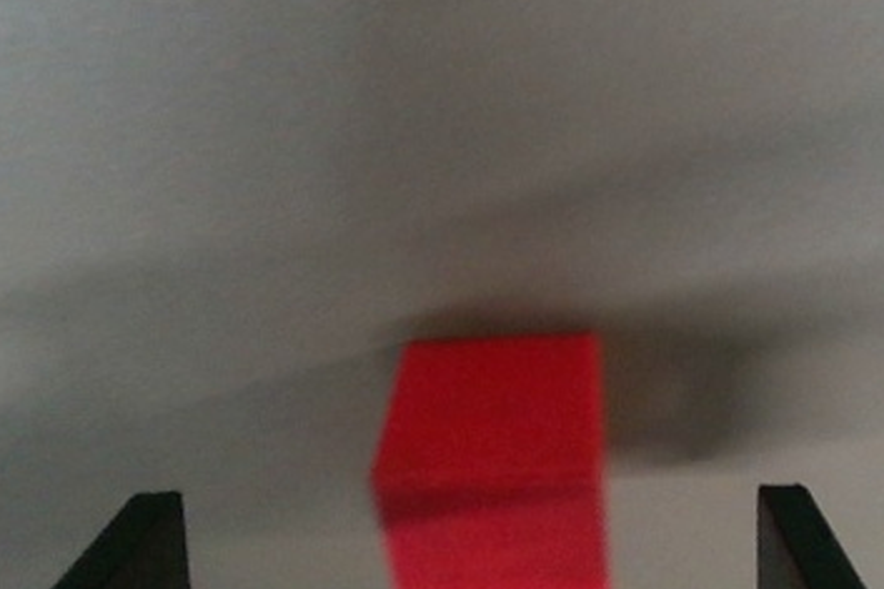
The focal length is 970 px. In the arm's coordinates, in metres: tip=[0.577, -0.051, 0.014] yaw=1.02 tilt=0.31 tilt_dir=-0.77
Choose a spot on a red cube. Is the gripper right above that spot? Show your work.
Red cube: at (489, 462)
Spot straight below the gripper: (473, 504)
Error right in the image ≈ 0.004 m
Error up in the image ≈ 0.016 m
Image right, in the arm's axes = (cos(yaw), sin(yaw)) = (cos(1.02), sin(1.02)) = (0.523, 0.852)
Image up, in the arm's axes = (-sin(yaw), cos(yaw)) = (-0.852, 0.523)
Move = error right × image right + error up × image up = 0.004 × (0.523, 0.852) + 0.016 × (-0.852, 0.523) = (-0.012, 0.012) m
New position = tip + move = (0.577, -0.051) + (-0.012, 0.012) = (0.565, -0.039) m
Distance to move = √((-0.012)² + 0.012²) = 0.017 m
Lined up (within 0.02 m)? 0.017 < 0.02, so yes
